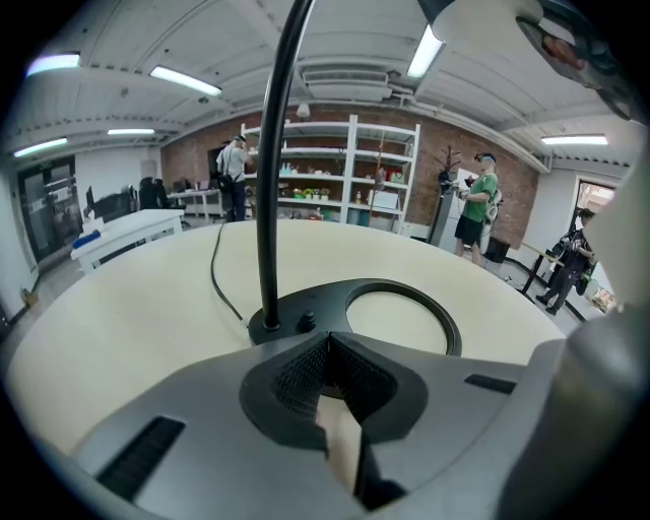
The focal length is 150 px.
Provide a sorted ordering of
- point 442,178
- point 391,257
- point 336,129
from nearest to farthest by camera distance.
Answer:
point 391,257 < point 442,178 < point 336,129

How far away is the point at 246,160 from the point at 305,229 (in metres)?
2.224

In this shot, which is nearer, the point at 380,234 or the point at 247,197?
the point at 380,234

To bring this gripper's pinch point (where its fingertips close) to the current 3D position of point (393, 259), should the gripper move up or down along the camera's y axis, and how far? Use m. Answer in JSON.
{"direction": "up", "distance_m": 0.052}

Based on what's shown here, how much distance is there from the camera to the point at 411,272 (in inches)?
9.21

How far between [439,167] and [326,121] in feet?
7.536

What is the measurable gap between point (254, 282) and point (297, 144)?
129.72 inches

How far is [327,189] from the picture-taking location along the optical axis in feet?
8.636

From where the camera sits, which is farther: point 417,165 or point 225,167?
point 417,165

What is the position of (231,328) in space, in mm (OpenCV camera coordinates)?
(-86, 64, 120)

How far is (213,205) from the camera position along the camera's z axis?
3399 millimetres

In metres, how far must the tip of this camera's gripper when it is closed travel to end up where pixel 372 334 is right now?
0.041

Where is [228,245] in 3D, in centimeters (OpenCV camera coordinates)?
(-20.6, -2.9, 29.3)

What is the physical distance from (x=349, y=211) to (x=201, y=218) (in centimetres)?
367.1

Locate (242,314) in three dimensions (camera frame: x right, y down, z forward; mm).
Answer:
(-81, 55, 135)

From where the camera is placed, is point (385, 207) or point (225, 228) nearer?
point (225, 228)

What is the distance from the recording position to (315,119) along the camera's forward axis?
230.4cm

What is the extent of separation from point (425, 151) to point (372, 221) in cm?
171.3

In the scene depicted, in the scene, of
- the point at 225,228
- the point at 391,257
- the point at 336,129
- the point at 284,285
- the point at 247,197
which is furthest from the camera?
the point at 247,197

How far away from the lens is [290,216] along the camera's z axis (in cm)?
273.8

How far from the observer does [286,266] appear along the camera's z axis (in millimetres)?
228

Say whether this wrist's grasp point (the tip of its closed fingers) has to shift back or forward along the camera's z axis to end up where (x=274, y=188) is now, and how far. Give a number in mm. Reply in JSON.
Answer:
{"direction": "back", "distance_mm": 29}

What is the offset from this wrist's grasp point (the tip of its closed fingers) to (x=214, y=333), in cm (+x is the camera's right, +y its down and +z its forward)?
(-10.6, 1.3, 0.1)

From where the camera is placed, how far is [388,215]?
2.836 m

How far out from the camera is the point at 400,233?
240.8 cm

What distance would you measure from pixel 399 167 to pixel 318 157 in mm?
1499

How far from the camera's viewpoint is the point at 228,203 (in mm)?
1964
